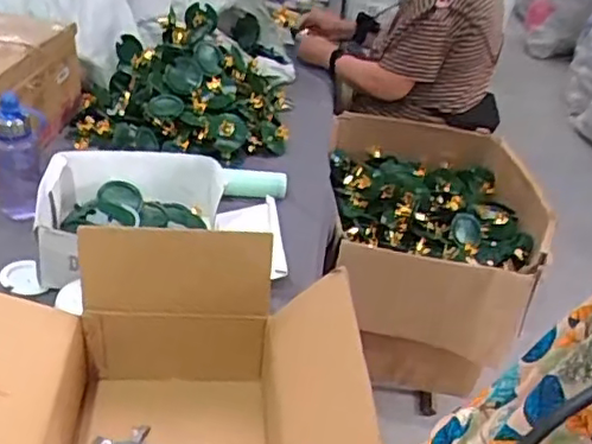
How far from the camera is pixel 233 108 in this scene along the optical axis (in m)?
1.340

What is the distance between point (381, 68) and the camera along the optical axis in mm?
1443

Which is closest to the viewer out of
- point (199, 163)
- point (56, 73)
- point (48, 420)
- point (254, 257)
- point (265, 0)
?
point (48, 420)

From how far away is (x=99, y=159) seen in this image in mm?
1140

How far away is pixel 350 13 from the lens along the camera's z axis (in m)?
1.883

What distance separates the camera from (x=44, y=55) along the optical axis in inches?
48.79

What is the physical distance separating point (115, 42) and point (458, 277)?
38.80 inches

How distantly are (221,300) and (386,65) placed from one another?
804mm

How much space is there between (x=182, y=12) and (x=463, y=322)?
37.05 inches

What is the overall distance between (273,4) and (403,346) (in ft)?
3.308

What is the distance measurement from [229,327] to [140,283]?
0.423 ft

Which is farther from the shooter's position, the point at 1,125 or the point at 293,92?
the point at 293,92

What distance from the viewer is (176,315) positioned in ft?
2.735

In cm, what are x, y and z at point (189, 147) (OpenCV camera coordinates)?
(-21.3, -14.8, 132.0)

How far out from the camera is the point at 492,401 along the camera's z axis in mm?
314

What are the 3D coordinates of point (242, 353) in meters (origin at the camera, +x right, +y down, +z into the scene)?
(-0.071, 0.173, 0.878)

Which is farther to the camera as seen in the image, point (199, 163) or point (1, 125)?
point (199, 163)

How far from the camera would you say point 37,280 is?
1.017 metres

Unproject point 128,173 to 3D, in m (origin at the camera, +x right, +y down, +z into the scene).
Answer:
(-0.297, -0.085, 1.169)

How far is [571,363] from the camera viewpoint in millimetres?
263

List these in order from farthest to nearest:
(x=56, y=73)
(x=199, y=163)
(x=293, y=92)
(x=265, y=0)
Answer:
(x=265, y=0)
(x=293, y=92)
(x=56, y=73)
(x=199, y=163)

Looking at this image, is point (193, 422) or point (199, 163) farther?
point (199, 163)

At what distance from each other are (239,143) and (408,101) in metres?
0.411
